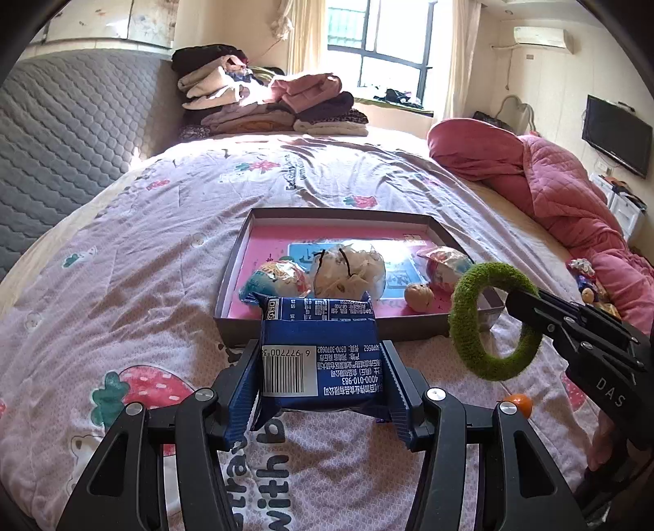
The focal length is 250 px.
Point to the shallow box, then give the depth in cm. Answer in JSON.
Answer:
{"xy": [446, 235], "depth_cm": 35.9}

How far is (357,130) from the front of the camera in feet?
3.66

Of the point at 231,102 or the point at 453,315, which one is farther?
the point at 231,102

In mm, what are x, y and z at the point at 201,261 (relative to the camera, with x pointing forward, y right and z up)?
(301, -158, 25)

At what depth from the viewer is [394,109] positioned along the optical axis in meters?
2.32

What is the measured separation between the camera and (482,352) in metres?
0.12

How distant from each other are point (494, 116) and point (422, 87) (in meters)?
1.09

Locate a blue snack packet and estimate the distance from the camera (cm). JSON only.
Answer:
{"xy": [323, 355], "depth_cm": 10.1}

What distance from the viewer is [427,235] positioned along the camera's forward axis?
0.39m

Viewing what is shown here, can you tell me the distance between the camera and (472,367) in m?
0.12

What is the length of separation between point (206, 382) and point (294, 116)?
4.191 feet

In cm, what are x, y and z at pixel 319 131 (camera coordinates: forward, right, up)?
(106.6, -2.0, 71.9)

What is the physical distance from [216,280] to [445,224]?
412 millimetres

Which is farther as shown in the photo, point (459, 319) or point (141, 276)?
point (141, 276)

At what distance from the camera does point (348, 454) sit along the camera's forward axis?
15.0 centimetres

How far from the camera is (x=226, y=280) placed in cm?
24.5

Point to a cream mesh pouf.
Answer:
[348,270]

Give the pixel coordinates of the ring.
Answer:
(470, 323)

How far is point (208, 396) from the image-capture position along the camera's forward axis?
0.240ft

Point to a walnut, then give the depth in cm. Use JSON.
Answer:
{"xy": [419, 296], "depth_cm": 24.3}

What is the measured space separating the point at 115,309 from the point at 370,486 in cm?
31.3

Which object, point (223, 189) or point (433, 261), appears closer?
point (433, 261)

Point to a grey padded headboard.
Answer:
[61,135]
